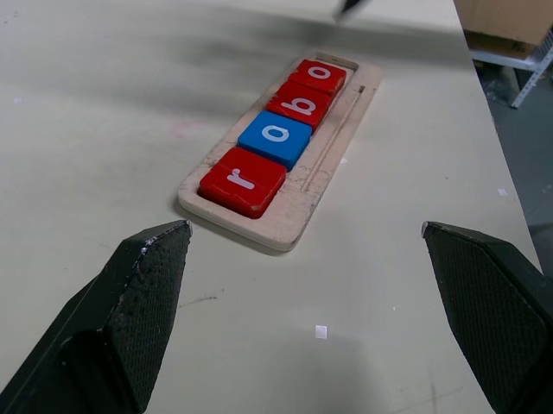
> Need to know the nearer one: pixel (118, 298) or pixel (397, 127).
pixel (118, 298)
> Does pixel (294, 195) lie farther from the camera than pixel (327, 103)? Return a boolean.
false
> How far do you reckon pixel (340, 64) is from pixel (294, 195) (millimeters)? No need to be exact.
around 140 mm
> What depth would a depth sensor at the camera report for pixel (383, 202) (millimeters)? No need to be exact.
around 175 mm
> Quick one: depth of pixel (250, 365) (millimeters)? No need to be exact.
around 119 mm
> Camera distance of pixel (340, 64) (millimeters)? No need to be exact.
around 252 mm
